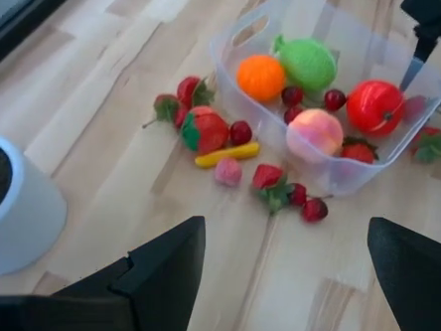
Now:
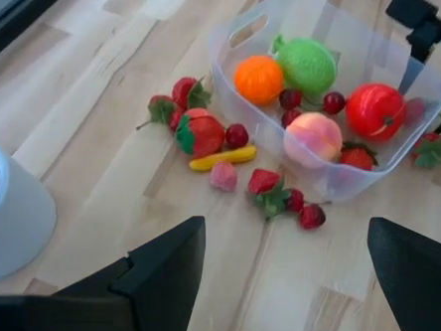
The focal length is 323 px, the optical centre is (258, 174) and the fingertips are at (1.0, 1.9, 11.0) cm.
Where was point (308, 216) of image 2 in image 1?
[311, 210]
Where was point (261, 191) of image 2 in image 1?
[265, 186]
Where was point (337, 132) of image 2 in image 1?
[338, 128]
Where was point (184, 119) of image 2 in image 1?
[189, 117]
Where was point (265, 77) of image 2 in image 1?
[267, 75]
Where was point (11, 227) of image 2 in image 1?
[23, 222]
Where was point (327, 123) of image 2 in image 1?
[328, 119]
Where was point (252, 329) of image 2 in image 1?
[256, 325]
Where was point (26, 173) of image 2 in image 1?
[37, 170]
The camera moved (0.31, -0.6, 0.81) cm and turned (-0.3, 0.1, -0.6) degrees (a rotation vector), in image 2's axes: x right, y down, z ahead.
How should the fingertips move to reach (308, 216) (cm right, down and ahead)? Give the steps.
In image 1: (311, 210)
Lens distortion: small
Corrected for the turn = (311, 210) rotated by (0.3, -0.1, 0.6) degrees = (310, 209)
Disparity in y = 209 - 216 = -7 px, too small to triangulate
Estimated depth: about 29.0 cm
Right of the camera = (x - centre x) * depth / focal length = (308 - 258) * 29.0 / 323 = 4.5 cm
Down from the camera = (y - centre y) * depth / focal length = (216 - 174) * 29.0 / 323 = 3.8 cm
From the fingertips = (right, down, depth) - fingertips = (4.5, 3.8, 29.0) - (1.0, 1.9, 11.0) = (3.5, 1.9, 18.0) cm
Between the fingers? no
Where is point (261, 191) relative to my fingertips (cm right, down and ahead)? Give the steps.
In image 1: (265, 186)
Lens distortion: small
Corrected for the turn = (265, 186) rotated by (0.3, -0.1, 0.6) degrees = (264, 184)
Disparity in y = 184 - 191 = -7 px, too small to triangulate
Estimated depth: about 28.8 cm
Right of the camera = (x - centre x) * depth / focal length = (261 - 258) * 28.8 / 323 = 0.3 cm
Down from the camera = (y - centre y) * depth / focal length = (191 - 174) * 28.8 / 323 = 1.5 cm
From the fingertips = (right, down, depth) - fingertips = (0.3, 1.5, 28.8) - (1.0, 1.9, 11.0) = (-0.7, -0.4, 17.8) cm
Between the fingers? no
